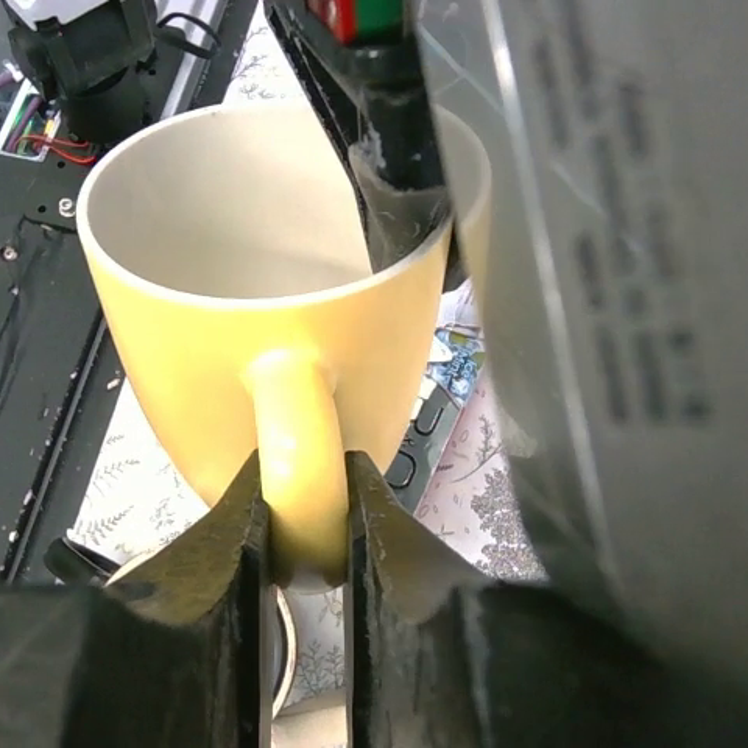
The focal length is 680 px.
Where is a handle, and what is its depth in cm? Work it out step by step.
Location: (301, 452)
Edges: (287, 353), (318, 586)
Size in the image = sqrt((318 - 287)^2 + (586 - 353)^2) = 235 px
Physical size ≈ 4.1 cm
Depth = focal length * physical size / size in the image = 680 * 4.1 / 235 = 11.9 cm
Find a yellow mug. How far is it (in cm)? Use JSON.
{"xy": [273, 342], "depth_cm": 12.3}
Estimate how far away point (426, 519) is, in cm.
44.6
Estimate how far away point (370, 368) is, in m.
0.134
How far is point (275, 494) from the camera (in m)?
0.112
